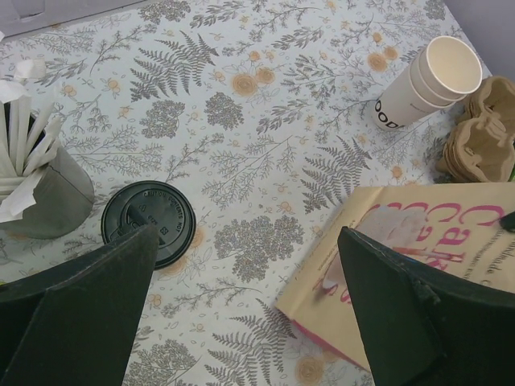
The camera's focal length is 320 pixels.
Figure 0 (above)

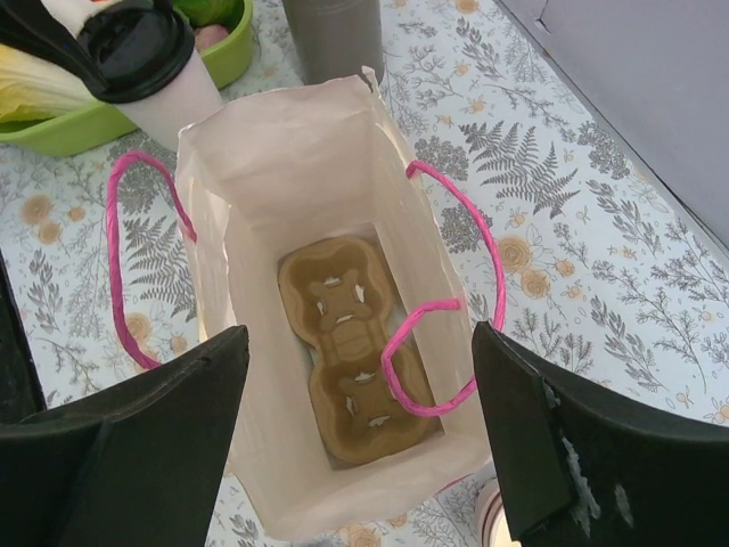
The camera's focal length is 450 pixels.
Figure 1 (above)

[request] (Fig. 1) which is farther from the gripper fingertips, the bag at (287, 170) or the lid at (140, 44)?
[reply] lid
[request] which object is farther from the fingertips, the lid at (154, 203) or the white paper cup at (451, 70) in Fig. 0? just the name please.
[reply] white paper cup
